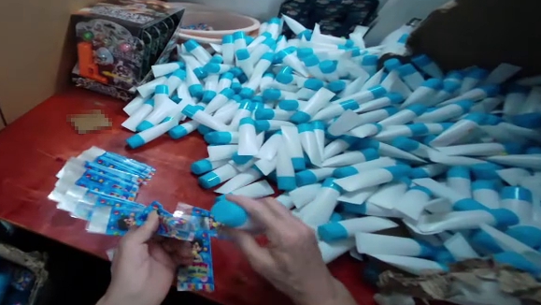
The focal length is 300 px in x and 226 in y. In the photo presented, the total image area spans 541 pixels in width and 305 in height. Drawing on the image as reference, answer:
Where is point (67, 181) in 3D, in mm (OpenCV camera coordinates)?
(-290, 64, 379)

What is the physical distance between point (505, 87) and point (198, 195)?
65.7 cm

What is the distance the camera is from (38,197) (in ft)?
1.150

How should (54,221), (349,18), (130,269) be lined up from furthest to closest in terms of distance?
(349,18), (54,221), (130,269)

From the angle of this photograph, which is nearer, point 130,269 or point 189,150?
point 130,269

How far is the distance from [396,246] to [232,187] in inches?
8.60

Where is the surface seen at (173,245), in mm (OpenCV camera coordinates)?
(-116, 150, 363)

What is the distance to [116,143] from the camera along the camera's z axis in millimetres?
467

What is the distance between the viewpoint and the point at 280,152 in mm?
521

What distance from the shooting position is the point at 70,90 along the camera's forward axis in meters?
0.517

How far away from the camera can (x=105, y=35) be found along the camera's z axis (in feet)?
1.427

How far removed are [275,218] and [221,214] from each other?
0.051 meters

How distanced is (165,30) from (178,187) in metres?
0.409

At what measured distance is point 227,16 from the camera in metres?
0.850

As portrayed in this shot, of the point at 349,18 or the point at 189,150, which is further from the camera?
the point at 349,18

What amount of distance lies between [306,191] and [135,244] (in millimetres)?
273

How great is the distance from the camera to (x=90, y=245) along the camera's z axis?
34.7 cm

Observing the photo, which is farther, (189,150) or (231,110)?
(231,110)

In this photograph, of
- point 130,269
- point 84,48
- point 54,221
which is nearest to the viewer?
point 130,269

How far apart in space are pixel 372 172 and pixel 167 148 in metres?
0.324

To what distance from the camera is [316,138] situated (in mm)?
581

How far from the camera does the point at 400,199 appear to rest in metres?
0.526

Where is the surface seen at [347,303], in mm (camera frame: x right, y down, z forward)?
(62, 181, 339)
